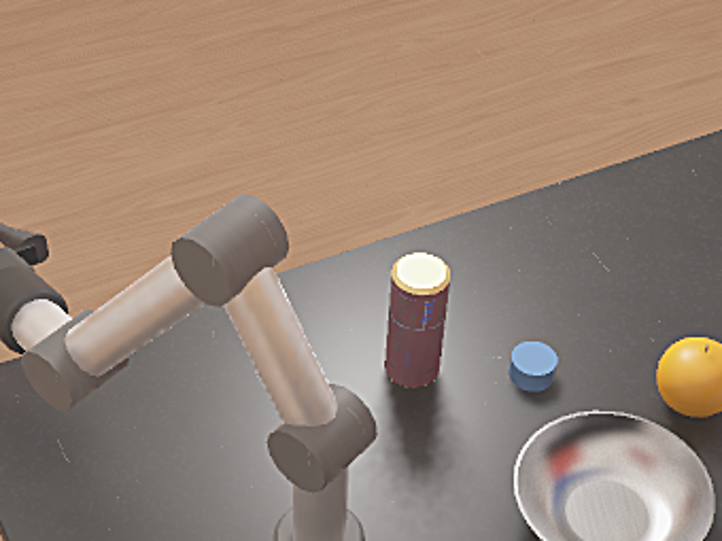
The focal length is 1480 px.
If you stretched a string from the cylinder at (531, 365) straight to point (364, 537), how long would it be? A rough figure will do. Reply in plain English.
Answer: Straight-line distance, the cylinder at (531, 365) to point (364, 537): 0.3 m.
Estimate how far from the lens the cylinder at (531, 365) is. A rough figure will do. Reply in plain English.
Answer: The z-distance from the camera to the cylinder at (531, 365) is 1.4 m.
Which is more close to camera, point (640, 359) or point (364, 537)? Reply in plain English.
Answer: Of point (640, 359) and point (364, 537), the lower depth value goes to point (364, 537).
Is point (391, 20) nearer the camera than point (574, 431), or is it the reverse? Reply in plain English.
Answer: Comparing point (391, 20) and point (574, 431), the smaller distance from the camera belongs to point (574, 431).
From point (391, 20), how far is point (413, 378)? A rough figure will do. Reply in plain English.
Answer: The Euclidean distance from point (391, 20) to point (413, 378) measures 1.7 m.
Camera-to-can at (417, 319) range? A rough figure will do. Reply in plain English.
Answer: From the lens, the can at (417, 319) is about 1.3 m away.
